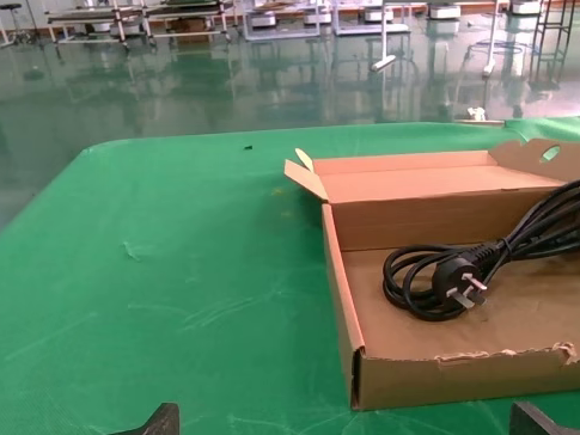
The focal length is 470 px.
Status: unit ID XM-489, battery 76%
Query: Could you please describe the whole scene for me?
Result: An open brown cardboard box holding a coiled black power cable with a plug sits on a green surface. Behind it is a shiny greenish floor, with tables or stands and some equipment in the background. Dark gripper tips are just visible along the bottom edge.
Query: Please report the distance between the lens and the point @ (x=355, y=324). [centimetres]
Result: 28.3 centimeters.
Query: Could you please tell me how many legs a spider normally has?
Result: A spider normally has eight legs.
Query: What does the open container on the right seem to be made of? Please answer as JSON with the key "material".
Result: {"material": "cardboard"}
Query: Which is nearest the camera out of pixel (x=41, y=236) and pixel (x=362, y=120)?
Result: Pixel (x=41, y=236).
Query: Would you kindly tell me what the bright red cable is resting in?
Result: The cable is actually black, and it is resting in an open brown box.
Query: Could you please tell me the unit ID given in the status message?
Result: It's XM-489.
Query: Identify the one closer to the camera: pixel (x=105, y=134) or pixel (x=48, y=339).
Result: Pixel (x=48, y=339).
